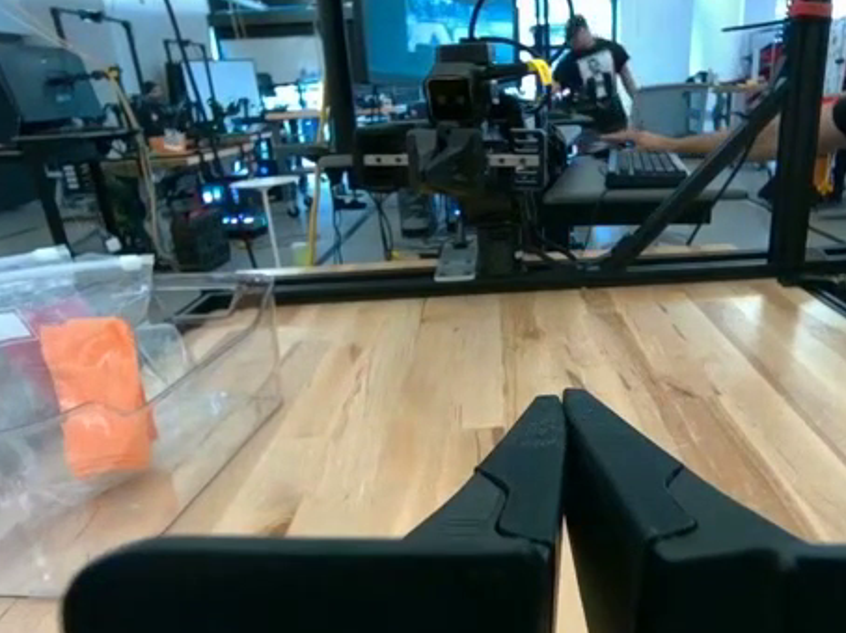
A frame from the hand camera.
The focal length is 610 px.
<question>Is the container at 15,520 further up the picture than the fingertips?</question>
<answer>No.</answer>
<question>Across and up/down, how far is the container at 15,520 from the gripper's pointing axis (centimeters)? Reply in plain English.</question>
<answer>The sideways and vertical offset from the gripper's axis to the container at 15,520 is 33.1 cm to the left and 20.0 cm down.</answer>
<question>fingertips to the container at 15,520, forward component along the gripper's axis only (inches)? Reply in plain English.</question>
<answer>The forward distance from the fingertips along the gripper's axis to the container at 15,520 is 8.6 in.</answer>
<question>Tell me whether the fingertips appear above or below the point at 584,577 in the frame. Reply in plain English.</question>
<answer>The fingertips appear above the point at 584,577 in the frame.</answer>
